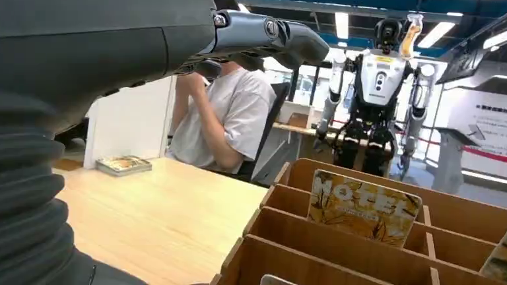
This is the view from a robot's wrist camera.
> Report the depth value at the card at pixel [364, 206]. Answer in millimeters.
136 mm.
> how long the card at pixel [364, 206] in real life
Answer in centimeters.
4.7 cm.
